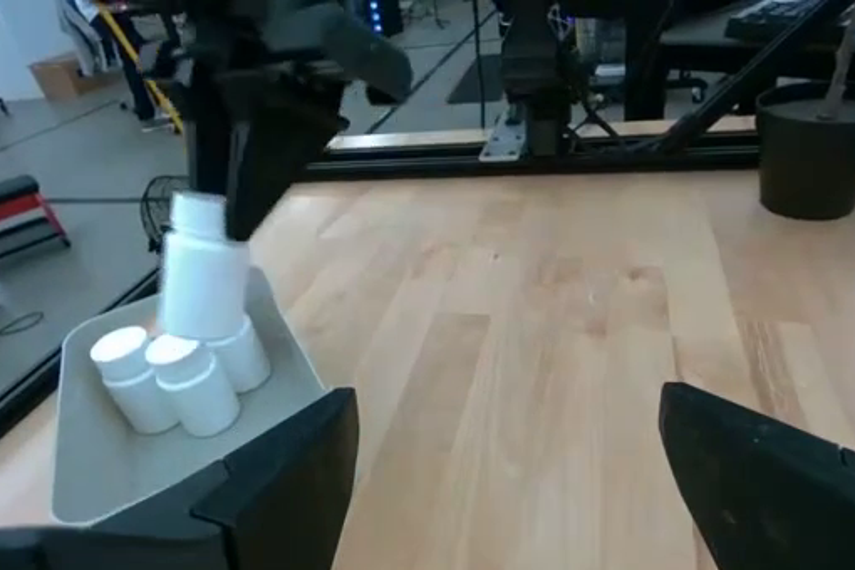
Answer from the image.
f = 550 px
Question: In the hand cam, gripper up or down to aim squarely at the pale grey basket seen at 118,466?
Answer: Down

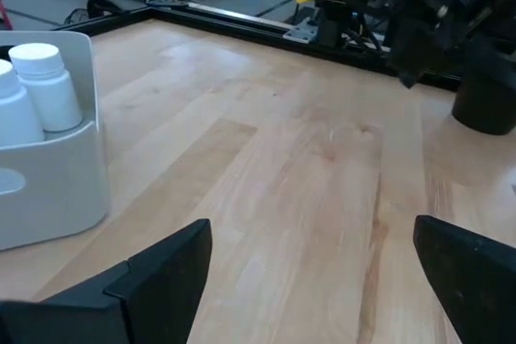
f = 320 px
Question: In the hand cam, gripper up or down to aim squarely at the white cap seen at 36,57?
Answer: Up

